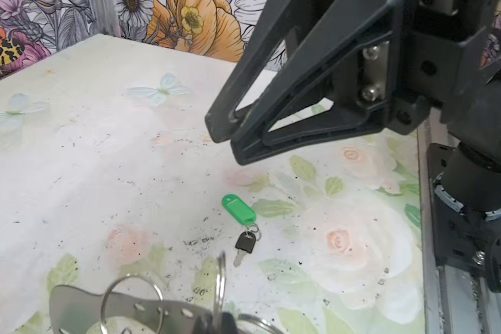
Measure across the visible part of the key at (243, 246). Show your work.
Actual span ≈ 4.0 cm
Edges: (234, 266), (251, 231)
Apparent span = √((251 - 234)² + (266 - 231)²) = 39 px
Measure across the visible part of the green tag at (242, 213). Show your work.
Actual span ≈ 4.7 cm
Edges: (224, 196), (253, 223)
Apparent span = √((253 - 224)² + (223 - 196)²) = 40 px
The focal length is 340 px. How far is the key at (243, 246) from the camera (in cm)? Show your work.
Depth = focal length · actual span / apparent span = 340 · 4.0 / 39 = 34.9 cm
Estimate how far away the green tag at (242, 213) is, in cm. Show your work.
Depth = focal length · actual span / apparent span = 340 · 4.7 / 40 = 40.0 cm
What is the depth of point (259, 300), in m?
0.30
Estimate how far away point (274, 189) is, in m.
0.42
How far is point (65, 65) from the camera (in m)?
0.69
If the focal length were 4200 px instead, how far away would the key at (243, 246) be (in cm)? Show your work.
Depth = focal length · actual span / apparent span = 4200 · 4.0 / 39 = 430.8 cm
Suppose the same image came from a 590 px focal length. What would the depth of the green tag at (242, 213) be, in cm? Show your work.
Depth = focal length · actual span / apparent span = 590 · 4.7 / 40 = 69.3 cm
